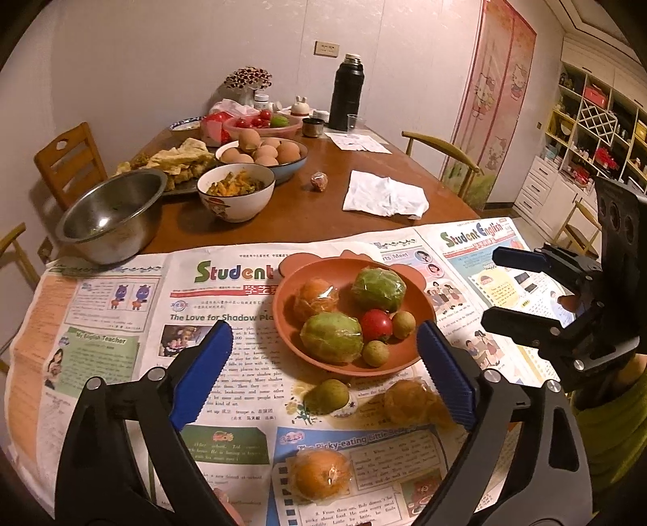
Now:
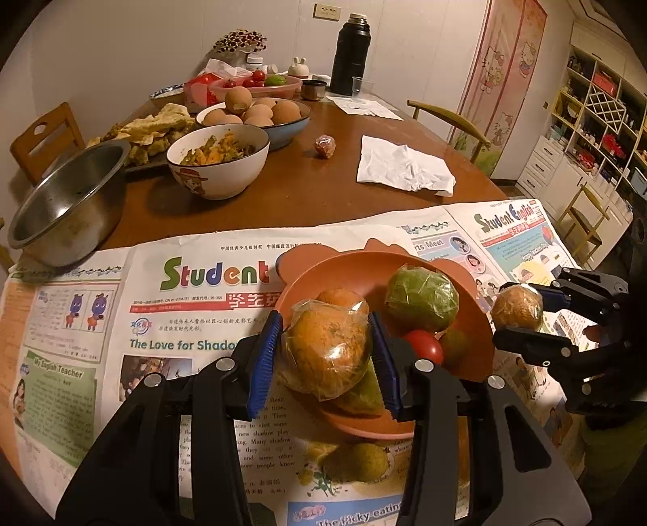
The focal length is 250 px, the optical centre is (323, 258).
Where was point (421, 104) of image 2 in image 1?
[415, 135]
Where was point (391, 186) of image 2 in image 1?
[370, 213]
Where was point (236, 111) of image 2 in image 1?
[248, 150]
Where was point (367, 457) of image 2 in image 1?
[333, 386]
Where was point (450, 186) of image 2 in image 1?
[420, 211]
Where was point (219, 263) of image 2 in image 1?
[238, 265]
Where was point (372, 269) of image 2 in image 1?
[345, 270]
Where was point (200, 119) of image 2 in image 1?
[218, 156]
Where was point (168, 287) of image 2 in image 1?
[200, 280]
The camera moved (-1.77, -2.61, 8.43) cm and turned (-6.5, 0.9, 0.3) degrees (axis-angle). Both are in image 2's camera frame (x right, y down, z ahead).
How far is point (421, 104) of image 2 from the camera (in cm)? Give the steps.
Same point in image 1: (415, 135)
Lens distortion: too large to triangulate
Estimated depth ≈ 101.9 cm
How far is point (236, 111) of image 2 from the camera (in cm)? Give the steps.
Same point in image 1: (248, 150)
Lens distortion: too large to triangulate
Estimated depth ≈ 32.4 cm
